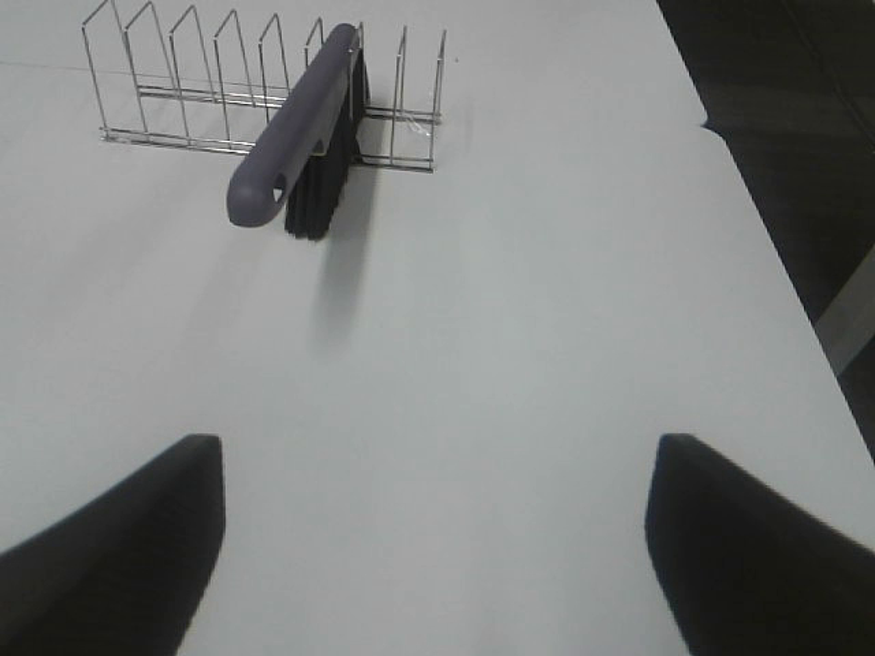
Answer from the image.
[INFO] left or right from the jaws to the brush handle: Left
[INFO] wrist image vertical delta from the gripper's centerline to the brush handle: 20mm up
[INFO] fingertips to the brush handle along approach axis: 348mm
